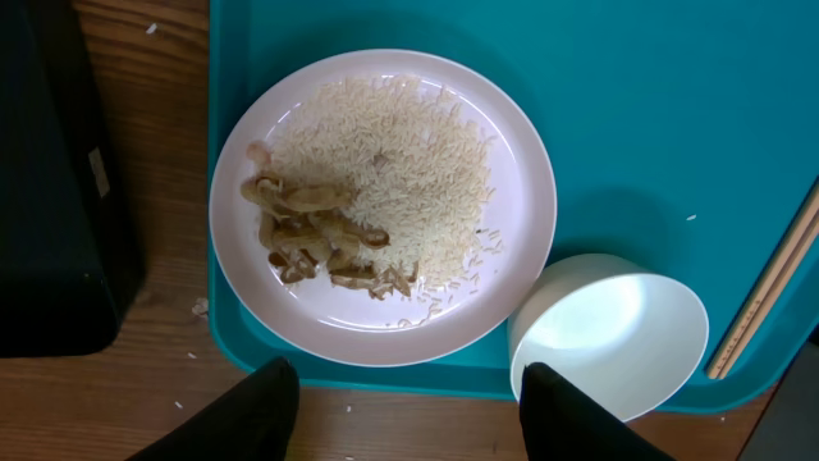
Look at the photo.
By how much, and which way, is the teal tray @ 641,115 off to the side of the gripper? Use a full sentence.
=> Measured sideways from the fingers, the position of the teal tray @ 641,115 is 13.0 cm right.
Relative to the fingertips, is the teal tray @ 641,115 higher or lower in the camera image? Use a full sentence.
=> The teal tray @ 641,115 is higher in the camera image.
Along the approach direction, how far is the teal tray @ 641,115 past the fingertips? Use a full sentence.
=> In the pointing direction, the distance still to close between the jaws and the teal tray @ 641,115 is 16.7 cm.
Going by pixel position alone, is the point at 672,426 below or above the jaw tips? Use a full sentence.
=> In the image, the point at 672,426 is below the jaw tips.
